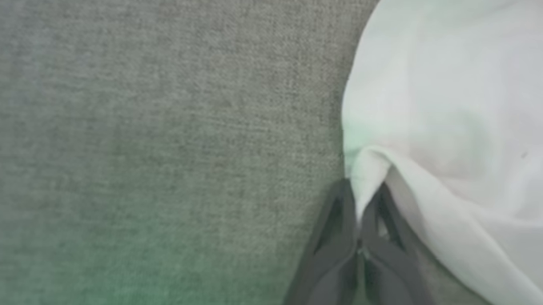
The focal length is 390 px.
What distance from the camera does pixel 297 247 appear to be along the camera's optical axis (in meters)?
0.092

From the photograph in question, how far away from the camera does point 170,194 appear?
0.315ft

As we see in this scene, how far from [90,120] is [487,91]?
0.343ft

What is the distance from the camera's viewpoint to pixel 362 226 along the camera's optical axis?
8.0 cm

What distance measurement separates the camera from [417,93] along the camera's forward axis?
0.343 ft

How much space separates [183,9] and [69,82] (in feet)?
0.107

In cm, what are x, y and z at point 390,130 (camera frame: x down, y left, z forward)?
(-0.5, -3.1, 9.9)

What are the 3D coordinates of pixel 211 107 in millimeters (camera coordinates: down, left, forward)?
(-11, 14, 102)

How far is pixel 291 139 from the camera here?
0.100m

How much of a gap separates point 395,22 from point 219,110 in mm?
55

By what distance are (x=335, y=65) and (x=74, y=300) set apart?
0.258 feet

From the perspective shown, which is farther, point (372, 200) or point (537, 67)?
point (537, 67)

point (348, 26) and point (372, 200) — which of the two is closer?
point (372, 200)

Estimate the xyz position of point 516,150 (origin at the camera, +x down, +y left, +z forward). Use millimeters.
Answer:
(0, -70, 102)

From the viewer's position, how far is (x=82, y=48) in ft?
0.350

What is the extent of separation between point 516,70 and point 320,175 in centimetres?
7.3

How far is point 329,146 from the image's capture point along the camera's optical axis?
0.325 ft

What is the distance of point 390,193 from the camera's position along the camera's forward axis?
0.088 meters

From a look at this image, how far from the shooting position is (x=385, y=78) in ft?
0.345

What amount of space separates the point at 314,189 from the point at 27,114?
0.220 ft
